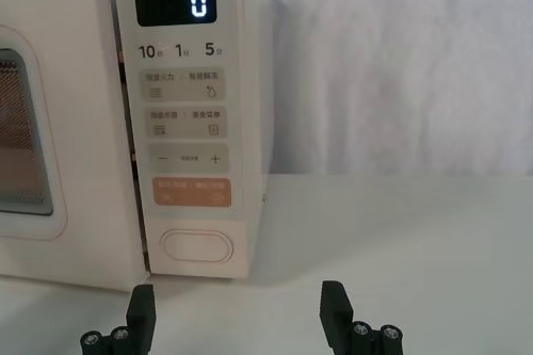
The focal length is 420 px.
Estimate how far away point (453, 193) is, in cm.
48.1
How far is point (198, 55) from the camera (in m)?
0.273
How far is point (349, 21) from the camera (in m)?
0.548
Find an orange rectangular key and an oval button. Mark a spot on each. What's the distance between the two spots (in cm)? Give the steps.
Orange rectangular key: pixel (194, 193), depth ≈ 30.8 cm
Oval button: pixel (195, 245), depth ≈ 32.4 cm
Offset across the image ≈ 4.2 cm
Depth offset = 32.4 - 30.8 = 1.6 cm
Distance = √(offset across the image² + depth offset²) = √(4.2² + 1.6²) = 4.5 cm
